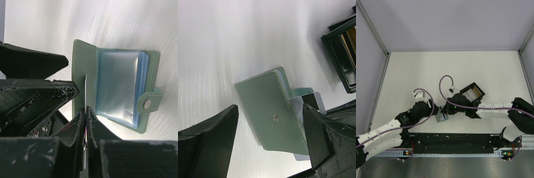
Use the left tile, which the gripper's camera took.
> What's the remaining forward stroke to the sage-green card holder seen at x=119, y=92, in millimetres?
29 mm
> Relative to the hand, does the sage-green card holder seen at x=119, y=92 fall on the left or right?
Right
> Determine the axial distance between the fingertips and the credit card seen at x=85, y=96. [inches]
0.8 in
